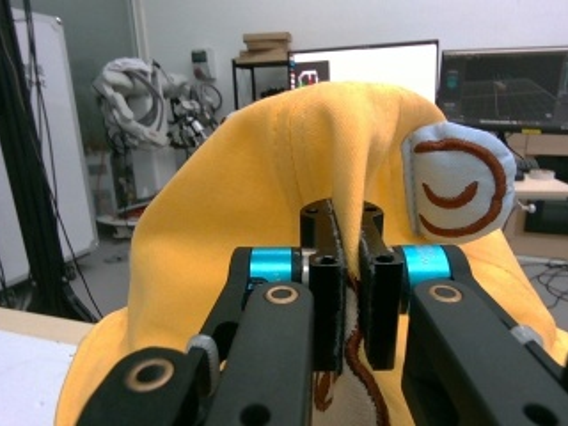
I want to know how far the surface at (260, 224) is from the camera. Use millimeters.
170 mm

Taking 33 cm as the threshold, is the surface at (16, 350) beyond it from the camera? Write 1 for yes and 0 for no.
1

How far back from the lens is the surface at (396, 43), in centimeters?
150.6 cm

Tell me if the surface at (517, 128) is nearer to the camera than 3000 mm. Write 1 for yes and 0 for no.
1

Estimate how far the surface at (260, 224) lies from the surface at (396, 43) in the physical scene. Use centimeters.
156.6 cm

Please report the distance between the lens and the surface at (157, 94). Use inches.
113.2 in

